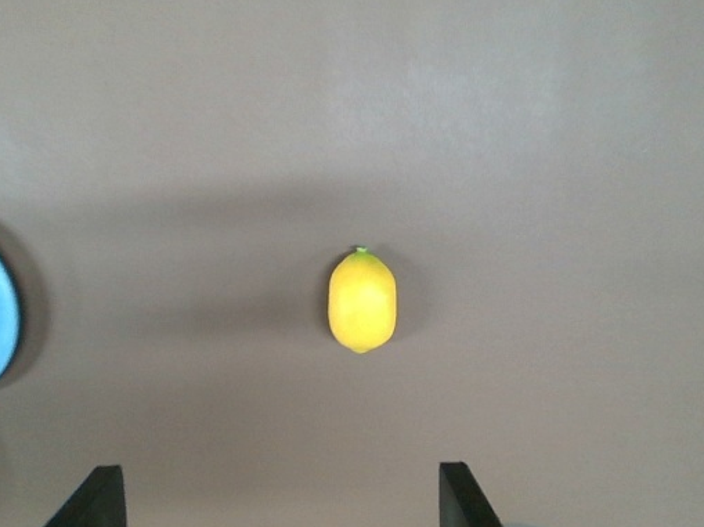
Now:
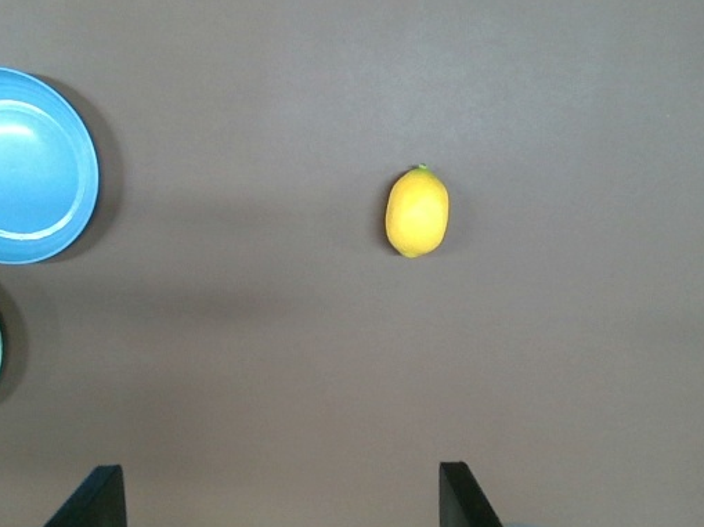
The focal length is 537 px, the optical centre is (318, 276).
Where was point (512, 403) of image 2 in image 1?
[510, 490]
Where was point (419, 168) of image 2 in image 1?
[358, 251]
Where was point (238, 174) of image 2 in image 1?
[165, 279]
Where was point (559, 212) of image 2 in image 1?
[531, 275]
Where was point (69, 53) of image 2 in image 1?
out of view
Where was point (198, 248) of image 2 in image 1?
[136, 360]
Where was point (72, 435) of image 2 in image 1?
out of view
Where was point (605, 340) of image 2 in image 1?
[609, 411]
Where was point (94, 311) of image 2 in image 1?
[42, 436]
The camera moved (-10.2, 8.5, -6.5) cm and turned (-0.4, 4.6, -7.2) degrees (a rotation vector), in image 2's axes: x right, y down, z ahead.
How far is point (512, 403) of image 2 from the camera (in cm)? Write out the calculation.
In image 1: (510, 490)
Lens distortion: small
Corrected for the turn = (510, 490) rotated by (0.4, -4.6, 7.2) degrees = (435, 500)
Parallax in y = 500 - 403 = 97 px
Pixels from centre = 500 - 276 = 224 px
Depth = (focal length * move down - pixels from centre * move ahead) / parallax = (537 * 8.5 - 224 * (-6.5)) / 97 = (4564.5 - (-1456)) / 97 = 6020.5 / 97 = 62.1 cm
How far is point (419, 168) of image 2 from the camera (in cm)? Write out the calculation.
In image 1: (358, 251)
Lens distortion: small
Corrected for the turn = (358, 251) rotated by (0.4, -4.6, 7.2) degrees = (318, 250)
Parallax in x = 318 - 419 = -101 px
Pixels from centre = 318 - 318 = 0 px
Depth = (focal length * move right - pixels from centre * move ahead) / parallax = (537 * (-10.2) - 0 * (-6.5)) / (-101) = (-5477.4 - 0) / (-101) = -5477.4 / (-101) = 54.2 cm
